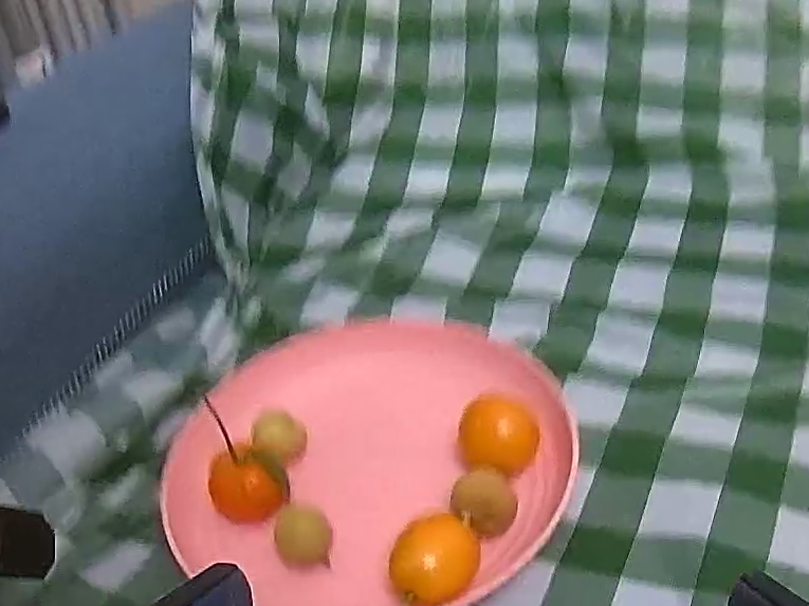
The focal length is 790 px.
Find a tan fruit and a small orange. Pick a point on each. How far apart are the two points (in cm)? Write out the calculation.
Tan fruit: pixel (484, 496), depth ≈ 33.7 cm
Small orange: pixel (437, 553), depth ≈ 30.8 cm
Offset across the image ≈ 2.7 cm
Depth offset = 33.7 − 30.8 = 2.9 cm
Straight-line distance = √(offset across the image² + depth offset²) = √(2.7² + 2.9²) = 4.0 cm
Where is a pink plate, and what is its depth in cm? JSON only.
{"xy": [379, 396], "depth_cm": 41.6}
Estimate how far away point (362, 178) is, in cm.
58.9
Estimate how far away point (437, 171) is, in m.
0.590
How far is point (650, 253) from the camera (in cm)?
49.6
